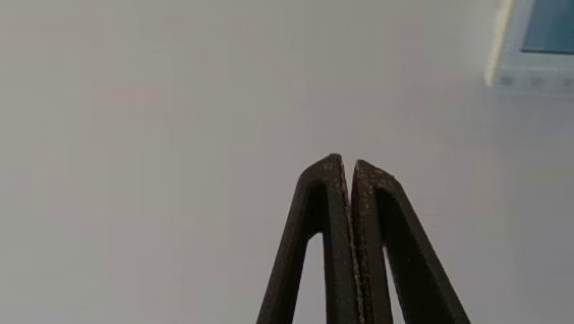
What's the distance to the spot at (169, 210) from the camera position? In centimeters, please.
42.6 centimeters

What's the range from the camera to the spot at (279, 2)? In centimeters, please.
34.0 centimeters

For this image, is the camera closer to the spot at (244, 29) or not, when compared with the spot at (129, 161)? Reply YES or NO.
YES

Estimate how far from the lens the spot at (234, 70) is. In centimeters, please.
36.4 centimeters

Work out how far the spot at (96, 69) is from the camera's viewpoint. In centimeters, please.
36.7 centimeters

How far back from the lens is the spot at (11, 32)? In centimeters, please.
35.5 centimeters

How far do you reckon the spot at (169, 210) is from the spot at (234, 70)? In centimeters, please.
11.2 centimeters

